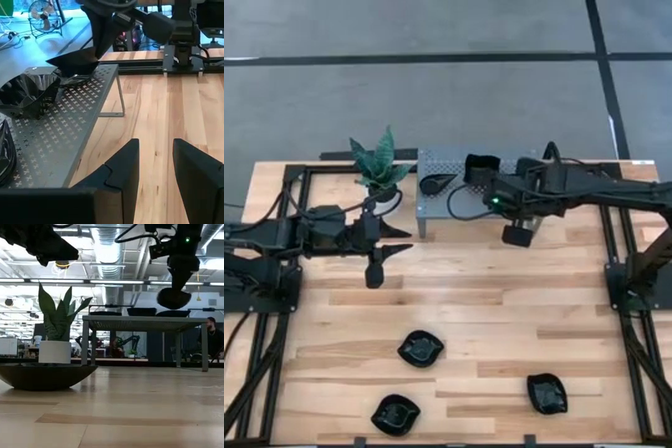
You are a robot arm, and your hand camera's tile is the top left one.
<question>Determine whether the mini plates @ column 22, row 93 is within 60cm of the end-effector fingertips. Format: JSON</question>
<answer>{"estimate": true}</answer>
